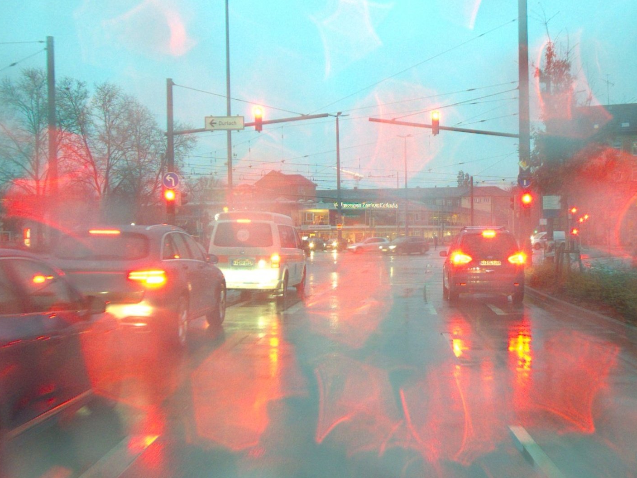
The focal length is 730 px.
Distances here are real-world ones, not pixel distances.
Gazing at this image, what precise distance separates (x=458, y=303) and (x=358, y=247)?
49.9 metres

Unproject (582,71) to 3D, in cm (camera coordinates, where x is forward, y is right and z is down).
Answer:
(1992, 735, -445)

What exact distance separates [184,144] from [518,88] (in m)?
13.2

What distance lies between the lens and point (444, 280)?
17.4m

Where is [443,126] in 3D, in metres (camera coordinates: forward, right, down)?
(28.48, 4.89, -4.20)

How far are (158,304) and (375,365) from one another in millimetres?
2846

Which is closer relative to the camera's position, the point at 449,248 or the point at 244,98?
the point at 449,248

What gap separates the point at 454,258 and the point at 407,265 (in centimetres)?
114

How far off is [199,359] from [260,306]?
8.16 m

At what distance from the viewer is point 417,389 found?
7.39 metres

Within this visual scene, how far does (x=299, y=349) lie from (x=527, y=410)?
1403 centimetres

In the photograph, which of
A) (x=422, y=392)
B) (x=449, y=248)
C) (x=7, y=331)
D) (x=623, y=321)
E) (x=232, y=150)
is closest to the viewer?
(x=7, y=331)

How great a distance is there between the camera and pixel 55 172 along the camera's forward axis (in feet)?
74.0

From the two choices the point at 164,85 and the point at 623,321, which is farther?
the point at 164,85

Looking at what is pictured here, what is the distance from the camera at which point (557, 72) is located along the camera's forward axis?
20104mm

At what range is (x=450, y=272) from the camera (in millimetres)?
17300

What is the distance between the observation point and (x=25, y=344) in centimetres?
465

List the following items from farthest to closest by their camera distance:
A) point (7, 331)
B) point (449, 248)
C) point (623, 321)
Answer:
point (449, 248) → point (623, 321) → point (7, 331)

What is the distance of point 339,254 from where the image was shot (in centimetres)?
7657

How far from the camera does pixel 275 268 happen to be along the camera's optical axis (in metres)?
17.7

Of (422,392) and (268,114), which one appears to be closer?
(422,392)

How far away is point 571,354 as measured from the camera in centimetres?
2770

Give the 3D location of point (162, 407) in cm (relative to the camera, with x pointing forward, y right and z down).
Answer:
(943, -196, 203)
